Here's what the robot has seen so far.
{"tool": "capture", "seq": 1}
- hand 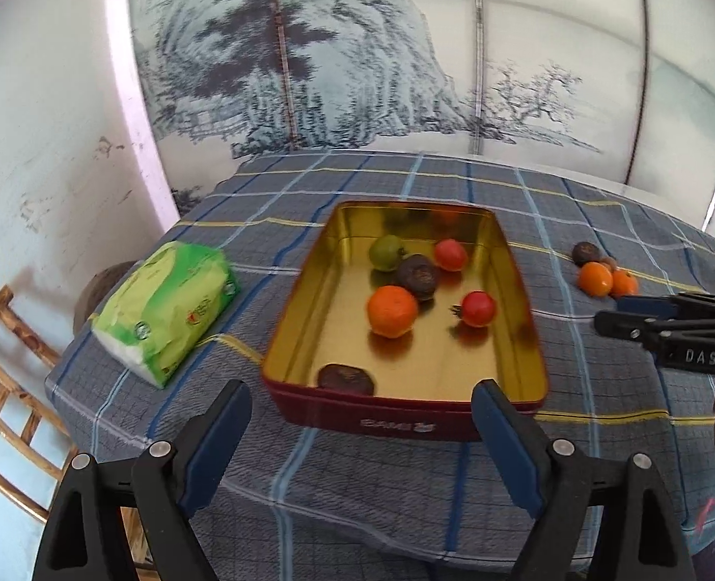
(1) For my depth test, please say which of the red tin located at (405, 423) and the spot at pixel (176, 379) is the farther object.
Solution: spot at pixel (176, 379)
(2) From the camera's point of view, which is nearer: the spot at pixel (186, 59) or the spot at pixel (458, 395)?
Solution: spot at pixel (458, 395)
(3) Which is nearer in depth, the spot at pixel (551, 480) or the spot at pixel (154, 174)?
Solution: spot at pixel (551, 480)
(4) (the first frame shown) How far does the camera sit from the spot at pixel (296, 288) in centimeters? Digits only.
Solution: 23.4
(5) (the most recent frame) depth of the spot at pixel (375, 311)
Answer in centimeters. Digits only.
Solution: 23.9
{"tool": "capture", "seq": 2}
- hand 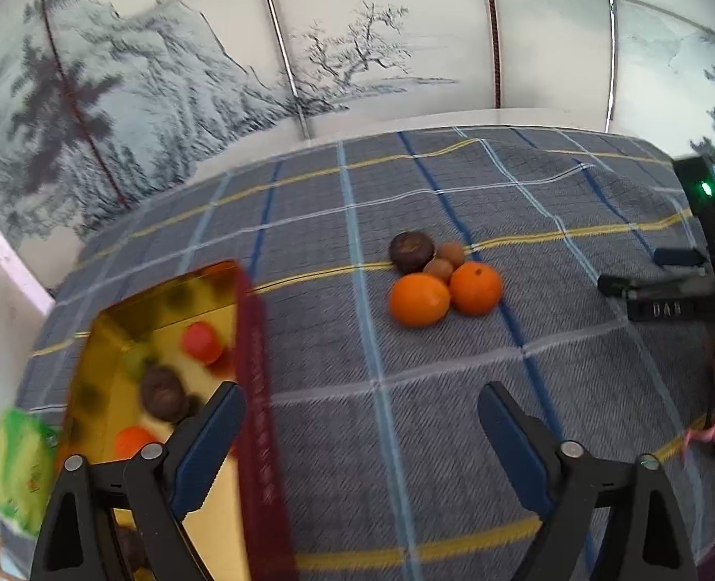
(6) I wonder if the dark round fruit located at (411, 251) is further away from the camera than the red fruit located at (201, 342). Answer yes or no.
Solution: Yes.
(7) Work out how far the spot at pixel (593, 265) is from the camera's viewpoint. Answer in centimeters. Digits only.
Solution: 22.6
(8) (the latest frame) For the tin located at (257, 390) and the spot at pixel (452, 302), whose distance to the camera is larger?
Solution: spot at pixel (452, 302)
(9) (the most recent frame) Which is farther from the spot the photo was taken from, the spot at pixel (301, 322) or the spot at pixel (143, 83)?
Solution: spot at pixel (143, 83)
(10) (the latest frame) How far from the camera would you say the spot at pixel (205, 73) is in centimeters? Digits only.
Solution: 49.4
